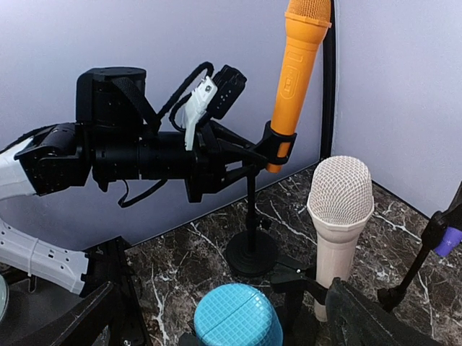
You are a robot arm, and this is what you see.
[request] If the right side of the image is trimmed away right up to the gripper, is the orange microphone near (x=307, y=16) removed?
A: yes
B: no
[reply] A: yes
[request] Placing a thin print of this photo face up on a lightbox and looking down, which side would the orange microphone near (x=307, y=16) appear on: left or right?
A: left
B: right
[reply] B: right
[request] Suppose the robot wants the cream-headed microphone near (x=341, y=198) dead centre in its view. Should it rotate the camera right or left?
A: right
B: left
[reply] A: right
